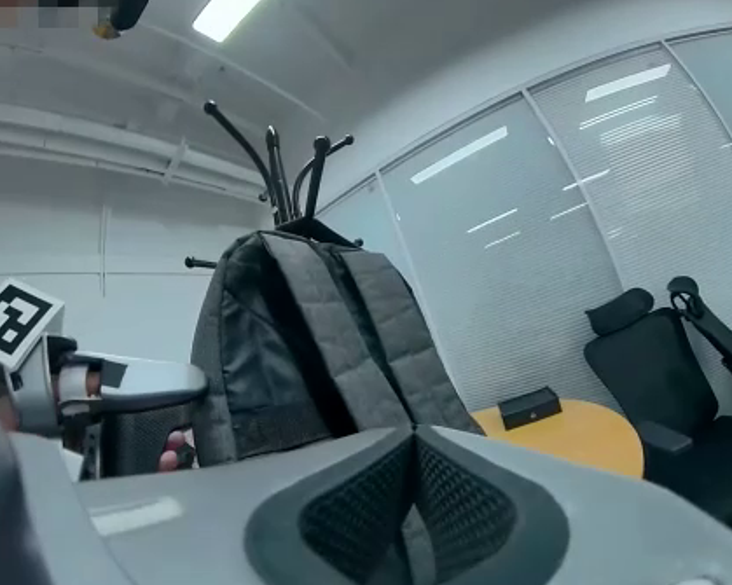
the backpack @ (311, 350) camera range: 229 millimetres.
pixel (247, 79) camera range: 1721 millimetres.
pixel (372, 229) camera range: 1744 millimetres.
